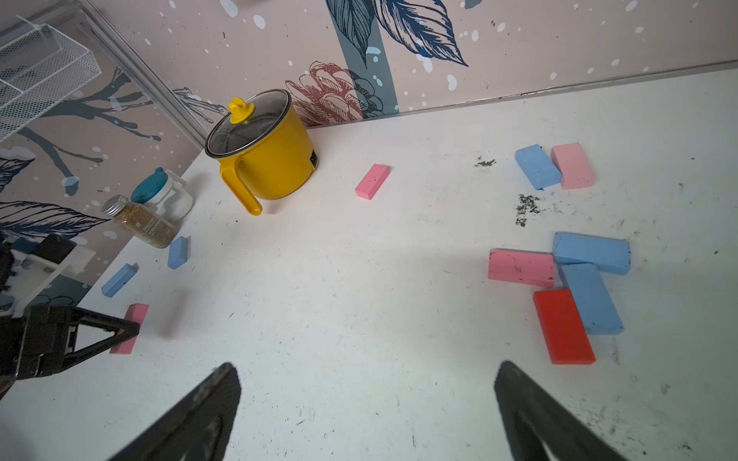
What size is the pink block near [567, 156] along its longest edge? 6.0 centimetres.
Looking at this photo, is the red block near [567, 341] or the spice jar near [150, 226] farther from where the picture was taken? The spice jar.
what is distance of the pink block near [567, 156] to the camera 32.8 centimetres.
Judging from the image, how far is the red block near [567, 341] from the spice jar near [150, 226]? 68.4 centimetres.
